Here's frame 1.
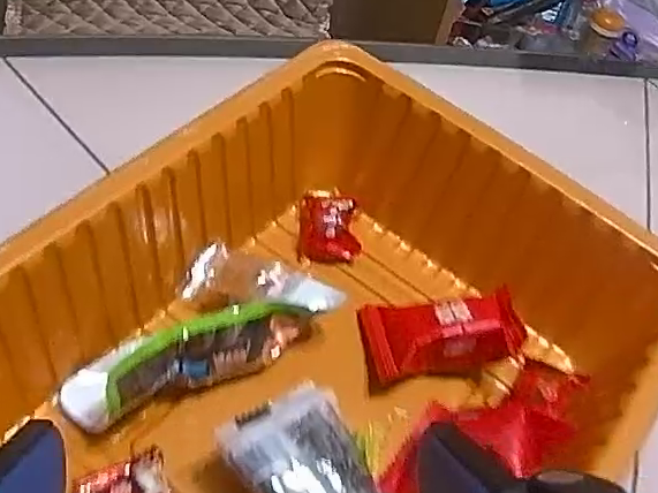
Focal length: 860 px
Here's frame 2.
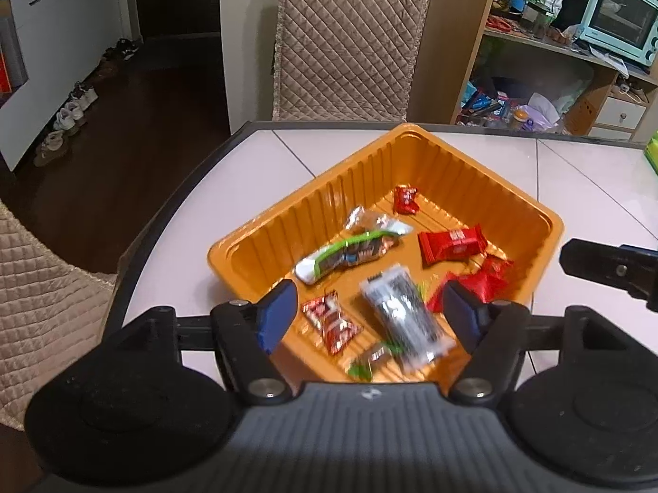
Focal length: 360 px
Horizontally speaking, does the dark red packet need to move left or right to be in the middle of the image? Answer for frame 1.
left
